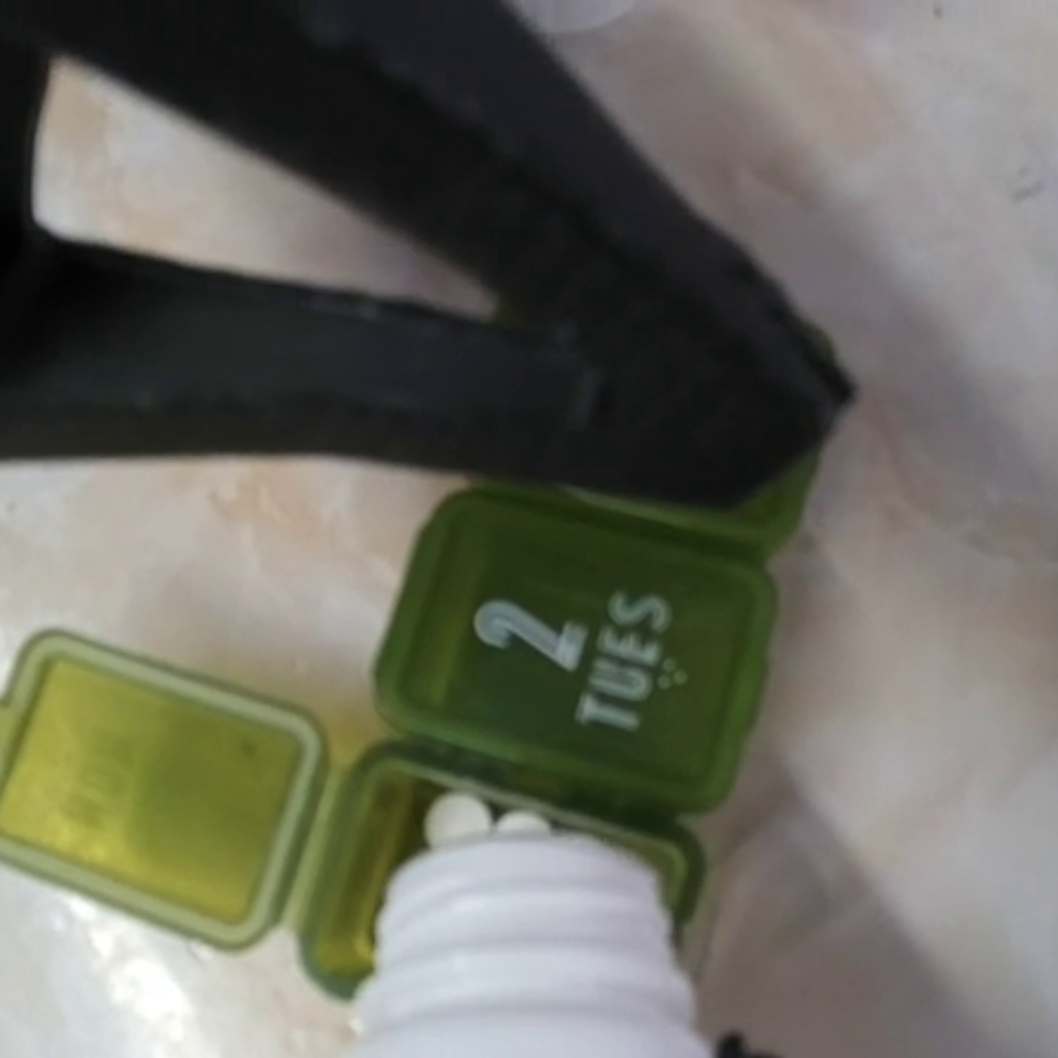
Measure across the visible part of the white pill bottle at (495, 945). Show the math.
Physical size ≈ 2.5 cm
Edge pixels: (378, 945), (671, 945)
Apparent size = 671 − 378 = 293 px
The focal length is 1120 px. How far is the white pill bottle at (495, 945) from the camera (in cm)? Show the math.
Distance = focal length × physical size / apparent size = 1120 × 2.5 / 293 = 9.6 cm
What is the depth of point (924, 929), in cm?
12.8
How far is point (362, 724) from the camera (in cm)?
14.4
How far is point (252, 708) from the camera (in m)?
0.126
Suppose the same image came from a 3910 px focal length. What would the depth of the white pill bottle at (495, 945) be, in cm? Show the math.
Distance = focal length × physical size / apparent size = 3910 × 2.5 / 293 = 33.4 cm
